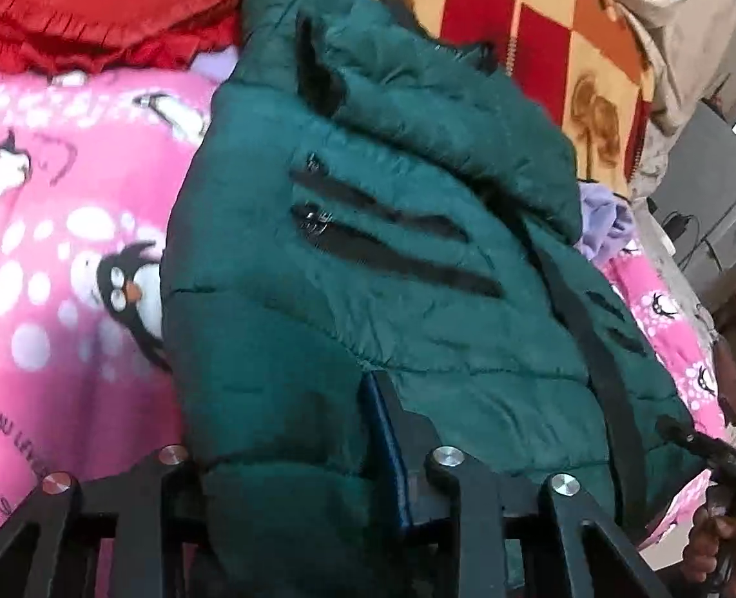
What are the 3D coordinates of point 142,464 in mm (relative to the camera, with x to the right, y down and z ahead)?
(-48, 37, 72)

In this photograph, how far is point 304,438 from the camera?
0.091m

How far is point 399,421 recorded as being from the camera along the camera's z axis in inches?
3.77

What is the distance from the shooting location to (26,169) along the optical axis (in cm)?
12.1

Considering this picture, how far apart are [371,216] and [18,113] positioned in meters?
0.217

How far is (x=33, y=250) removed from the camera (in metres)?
0.101

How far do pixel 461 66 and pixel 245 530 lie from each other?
403 millimetres

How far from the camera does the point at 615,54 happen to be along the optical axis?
58.7 centimetres

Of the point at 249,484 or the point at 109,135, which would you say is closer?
the point at 249,484

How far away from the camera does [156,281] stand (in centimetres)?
12.8

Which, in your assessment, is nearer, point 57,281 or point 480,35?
point 57,281

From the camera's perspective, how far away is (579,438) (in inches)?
6.07

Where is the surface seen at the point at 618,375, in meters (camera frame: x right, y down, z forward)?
(0.158, 0.047, 0.209)

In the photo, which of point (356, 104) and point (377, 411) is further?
point (356, 104)

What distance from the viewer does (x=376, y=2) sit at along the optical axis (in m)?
0.366

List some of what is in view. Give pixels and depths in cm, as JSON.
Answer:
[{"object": "dark green quilted puffer jacket", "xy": [380, 280], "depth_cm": 15.7}]

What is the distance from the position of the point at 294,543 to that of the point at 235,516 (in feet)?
0.045

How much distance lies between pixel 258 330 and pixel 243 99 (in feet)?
0.604
